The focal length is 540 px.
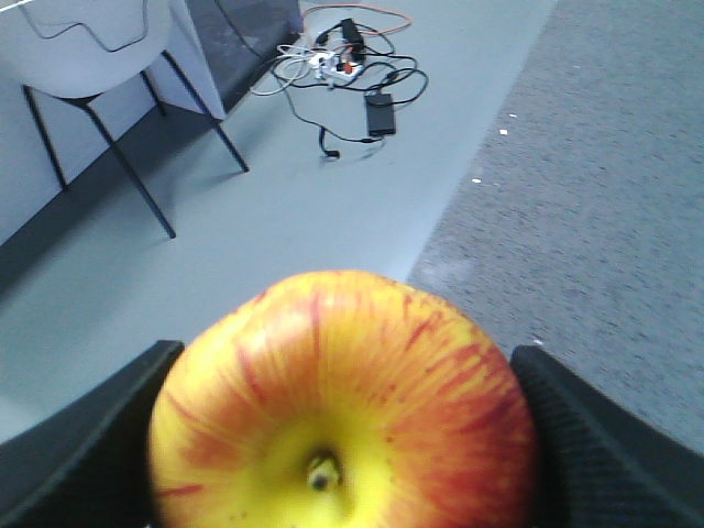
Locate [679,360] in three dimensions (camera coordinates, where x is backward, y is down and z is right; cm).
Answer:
(-44.9, 9.3, 27.0)

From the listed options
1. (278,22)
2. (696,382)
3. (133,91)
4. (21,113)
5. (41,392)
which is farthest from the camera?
(278,22)

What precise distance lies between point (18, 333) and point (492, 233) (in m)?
1.51

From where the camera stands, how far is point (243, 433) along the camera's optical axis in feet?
0.29

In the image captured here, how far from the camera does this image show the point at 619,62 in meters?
0.70

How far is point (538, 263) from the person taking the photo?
522 mm

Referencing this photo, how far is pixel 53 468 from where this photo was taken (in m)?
0.07

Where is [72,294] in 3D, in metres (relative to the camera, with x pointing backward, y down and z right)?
(-1.636, 0.142, -0.830)

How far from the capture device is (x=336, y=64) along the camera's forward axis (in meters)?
2.18

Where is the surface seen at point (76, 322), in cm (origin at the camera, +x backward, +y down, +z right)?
(-156.9, 21.8, -78.3)

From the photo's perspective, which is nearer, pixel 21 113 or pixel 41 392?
pixel 41 392

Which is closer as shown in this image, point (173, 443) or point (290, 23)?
point (173, 443)

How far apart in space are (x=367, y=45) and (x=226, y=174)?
0.88 metres

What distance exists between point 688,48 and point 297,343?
2.661 feet

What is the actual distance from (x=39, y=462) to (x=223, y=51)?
2.13 metres

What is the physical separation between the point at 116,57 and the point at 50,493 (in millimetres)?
1518

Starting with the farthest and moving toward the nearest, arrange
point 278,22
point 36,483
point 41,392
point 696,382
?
point 278,22
point 41,392
point 696,382
point 36,483

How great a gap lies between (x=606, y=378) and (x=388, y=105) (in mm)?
1688

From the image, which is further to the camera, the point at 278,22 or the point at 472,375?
the point at 278,22

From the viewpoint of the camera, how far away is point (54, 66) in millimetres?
1308

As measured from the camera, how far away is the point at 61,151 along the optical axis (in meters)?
1.86

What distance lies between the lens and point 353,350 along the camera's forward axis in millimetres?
90

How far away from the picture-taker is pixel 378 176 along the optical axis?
5.929ft
